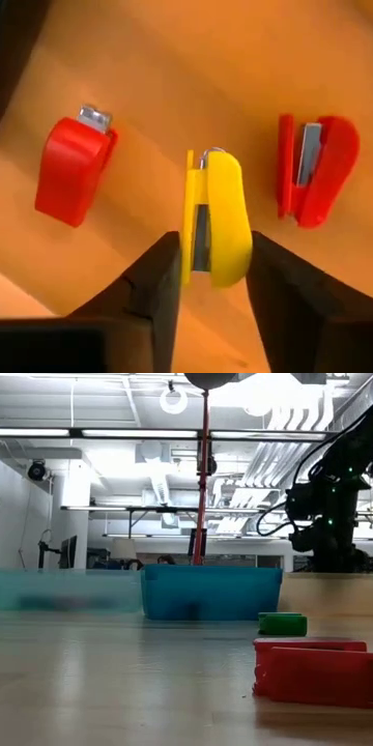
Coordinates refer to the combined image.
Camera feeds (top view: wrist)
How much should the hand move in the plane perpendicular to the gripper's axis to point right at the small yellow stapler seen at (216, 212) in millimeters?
1 mm left, then 15 mm up
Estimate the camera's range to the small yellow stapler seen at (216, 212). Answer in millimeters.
95 mm
